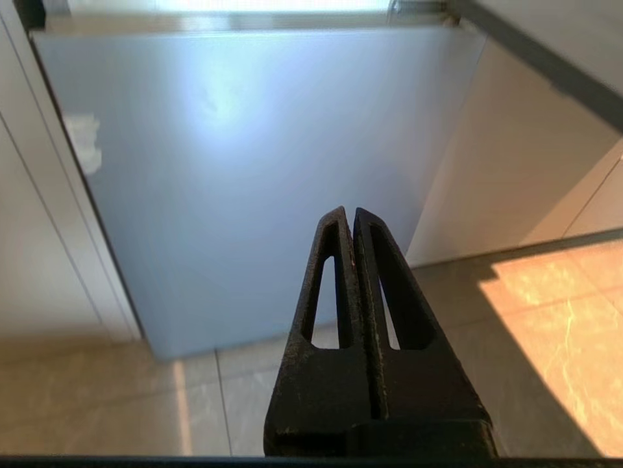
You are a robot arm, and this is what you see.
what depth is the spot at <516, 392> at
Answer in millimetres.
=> about 1044 millimetres
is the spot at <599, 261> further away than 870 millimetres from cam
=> yes
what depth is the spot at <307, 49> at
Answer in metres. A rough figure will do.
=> about 0.57 metres
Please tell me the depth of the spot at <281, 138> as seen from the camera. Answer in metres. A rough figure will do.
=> about 0.66 metres
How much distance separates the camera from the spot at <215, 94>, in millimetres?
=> about 575 millimetres
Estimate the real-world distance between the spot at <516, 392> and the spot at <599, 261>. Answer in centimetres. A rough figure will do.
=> about 63 centimetres
